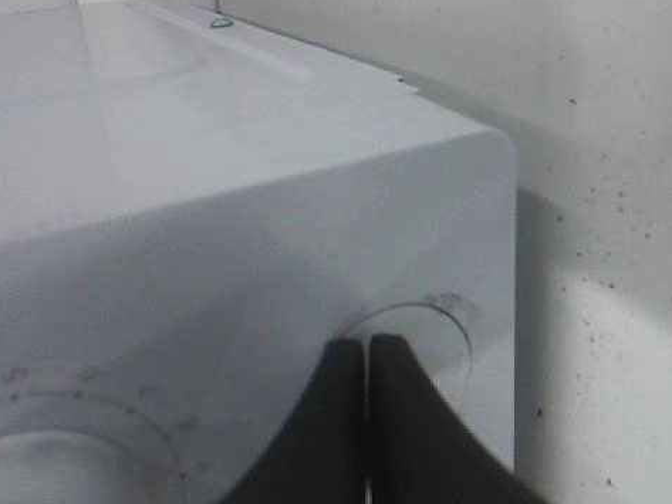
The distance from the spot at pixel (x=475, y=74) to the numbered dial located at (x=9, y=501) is 0.119 m.
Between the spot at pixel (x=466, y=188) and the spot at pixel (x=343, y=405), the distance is 0.046 m.
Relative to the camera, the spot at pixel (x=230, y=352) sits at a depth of 0.112 m.
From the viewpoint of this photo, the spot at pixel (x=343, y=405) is 0.094 m away.
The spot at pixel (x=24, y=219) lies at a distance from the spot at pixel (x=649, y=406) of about 0.110 m.
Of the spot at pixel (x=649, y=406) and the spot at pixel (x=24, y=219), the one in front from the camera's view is the spot at pixel (x=24, y=219).
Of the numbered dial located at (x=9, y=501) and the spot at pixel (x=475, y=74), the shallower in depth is the numbered dial located at (x=9, y=501).
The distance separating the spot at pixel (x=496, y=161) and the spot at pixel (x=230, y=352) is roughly 0.056 m.
